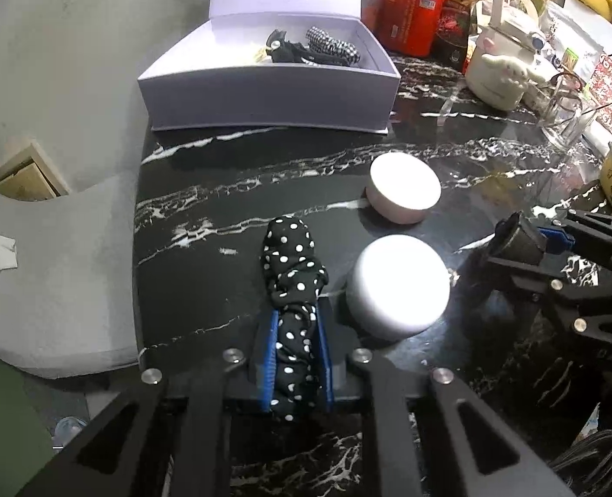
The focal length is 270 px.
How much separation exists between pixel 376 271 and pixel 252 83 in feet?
0.552

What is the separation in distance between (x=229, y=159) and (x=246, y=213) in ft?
0.180

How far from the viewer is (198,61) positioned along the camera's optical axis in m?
0.264

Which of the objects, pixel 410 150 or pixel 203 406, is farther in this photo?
pixel 410 150

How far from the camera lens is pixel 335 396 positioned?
0.227 ft

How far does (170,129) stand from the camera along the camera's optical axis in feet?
0.690

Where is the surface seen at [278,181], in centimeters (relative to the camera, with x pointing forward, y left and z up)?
(18.2, 1.9, 4.7)

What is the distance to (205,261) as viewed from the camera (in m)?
0.150

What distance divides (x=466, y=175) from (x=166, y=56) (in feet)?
1.034

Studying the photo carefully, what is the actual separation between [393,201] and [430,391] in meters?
0.114

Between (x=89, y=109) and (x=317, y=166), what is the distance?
61.4cm

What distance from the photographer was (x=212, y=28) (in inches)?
10.85

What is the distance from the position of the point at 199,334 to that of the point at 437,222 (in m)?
0.169

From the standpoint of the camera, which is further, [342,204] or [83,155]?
[83,155]

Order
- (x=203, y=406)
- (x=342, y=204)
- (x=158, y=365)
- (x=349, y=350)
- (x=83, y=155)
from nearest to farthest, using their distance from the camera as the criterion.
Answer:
(x=203, y=406) < (x=349, y=350) < (x=158, y=365) < (x=342, y=204) < (x=83, y=155)

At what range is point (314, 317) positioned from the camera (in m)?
0.109

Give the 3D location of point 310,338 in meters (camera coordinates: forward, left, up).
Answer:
(0.104, -0.002, -0.036)

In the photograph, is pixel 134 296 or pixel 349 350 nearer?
pixel 349 350

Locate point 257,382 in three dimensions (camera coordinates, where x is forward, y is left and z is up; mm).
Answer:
(72, 14, -41)

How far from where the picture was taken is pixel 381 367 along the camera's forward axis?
7.5cm

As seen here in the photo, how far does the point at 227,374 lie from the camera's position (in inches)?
2.80

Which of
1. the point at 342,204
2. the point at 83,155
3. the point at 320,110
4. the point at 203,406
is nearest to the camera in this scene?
the point at 203,406

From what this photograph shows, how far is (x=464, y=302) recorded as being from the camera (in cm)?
14.5
